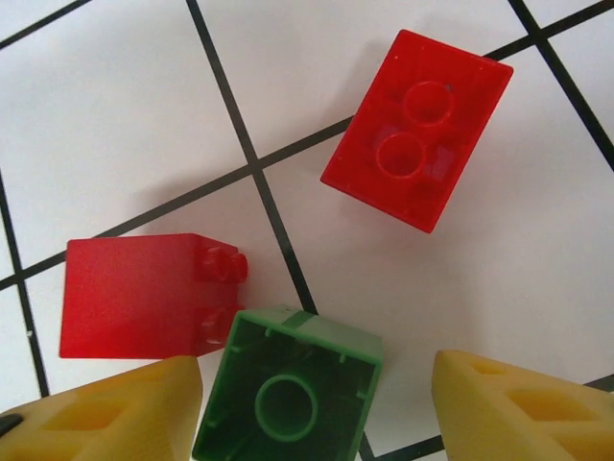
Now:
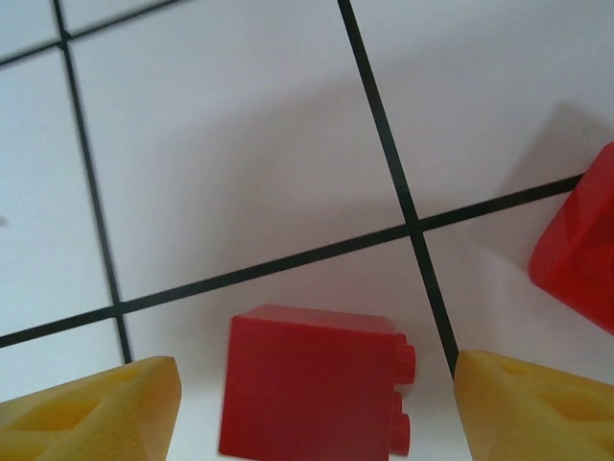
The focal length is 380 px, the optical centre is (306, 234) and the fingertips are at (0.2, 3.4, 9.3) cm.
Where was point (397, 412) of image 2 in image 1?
[226, 305]
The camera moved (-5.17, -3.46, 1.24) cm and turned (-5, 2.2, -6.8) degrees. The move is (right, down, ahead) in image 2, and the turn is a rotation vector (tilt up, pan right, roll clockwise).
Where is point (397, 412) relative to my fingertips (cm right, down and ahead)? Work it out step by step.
In image 1: (226, 305)
Lens distortion: small
Without the rotation = (226, 305) rotated by (5, -2.2, 6.8) degrees = (206, 261)
Disparity in x = 206 - 397 = -191 px
Pixels from centre = 206 - 306 = -100 px
Depth = (focal length * move right - pixels from centre * move ahead) / disparity = (380 * (-5.17) - (-100) * 1.24) / (-191) = (-1964.6 - (-124)) / (-191) = -1840.6 / (-191) = 9.6 cm
Right of the camera = (x - centre x) * depth / focal length = (397 - 306) * 9.6 / 380 = 2.3 cm
Down from the camera = (y - centre y) * depth / focal length = (412 - 234) * 9.6 / 380 = 4.5 cm
From the fingertips = (right, down, depth) - fingertips = (2.3, 4.5, 9.6) - (0.2, 3.4, 9.3) = (2.1, 1.1, 0.3) cm
Between the fingers? maybe
